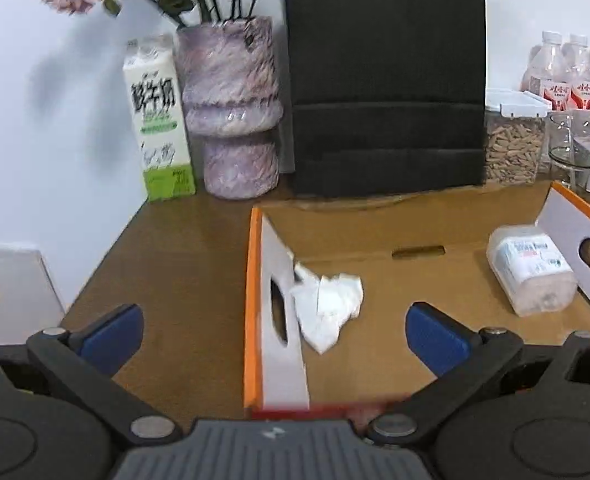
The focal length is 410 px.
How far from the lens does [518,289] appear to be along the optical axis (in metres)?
0.313

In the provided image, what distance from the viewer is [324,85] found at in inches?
18.98

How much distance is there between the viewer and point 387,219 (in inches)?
15.78

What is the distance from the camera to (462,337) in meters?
0.105

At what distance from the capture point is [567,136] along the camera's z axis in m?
0.492

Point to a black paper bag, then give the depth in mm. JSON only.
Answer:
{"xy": [384, 71], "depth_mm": 470}

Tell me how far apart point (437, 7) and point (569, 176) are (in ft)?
0.988

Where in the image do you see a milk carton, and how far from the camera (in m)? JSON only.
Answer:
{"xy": [161, 133], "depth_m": 0.536}

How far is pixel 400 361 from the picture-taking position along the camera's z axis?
302 mm

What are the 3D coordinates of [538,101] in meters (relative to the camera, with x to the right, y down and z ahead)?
(0.353, -0.189, 0.495)

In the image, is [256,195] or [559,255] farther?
[256,195]

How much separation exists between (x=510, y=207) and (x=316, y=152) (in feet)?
0.823

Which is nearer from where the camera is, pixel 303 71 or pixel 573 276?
pixel 573 276

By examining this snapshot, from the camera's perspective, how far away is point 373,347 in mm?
318

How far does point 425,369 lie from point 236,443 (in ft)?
0.876

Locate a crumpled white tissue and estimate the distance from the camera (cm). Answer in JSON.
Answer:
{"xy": [328, 303], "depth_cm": 33.4}

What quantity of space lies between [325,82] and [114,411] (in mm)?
478

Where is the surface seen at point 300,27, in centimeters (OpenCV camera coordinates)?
(0.8, -25.2, 44.7)

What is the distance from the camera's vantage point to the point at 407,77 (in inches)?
18.55

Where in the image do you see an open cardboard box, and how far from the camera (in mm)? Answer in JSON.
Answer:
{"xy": [440, 222], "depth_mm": 404}

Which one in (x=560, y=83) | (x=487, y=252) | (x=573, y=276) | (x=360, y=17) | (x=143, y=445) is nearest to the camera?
(x=143, y=445)
